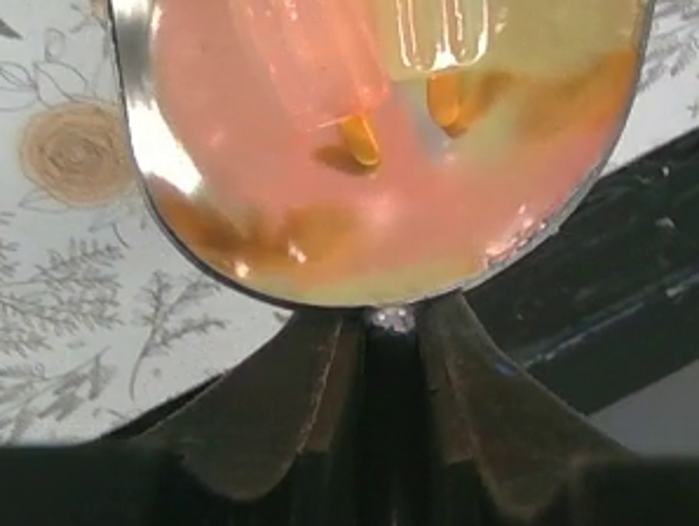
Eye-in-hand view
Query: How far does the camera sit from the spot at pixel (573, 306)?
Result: about 40.2 cm
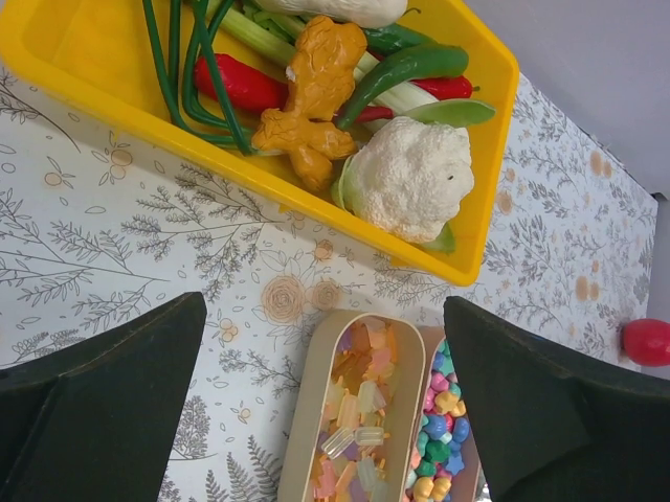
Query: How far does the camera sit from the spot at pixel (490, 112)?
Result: about 31.6 cm
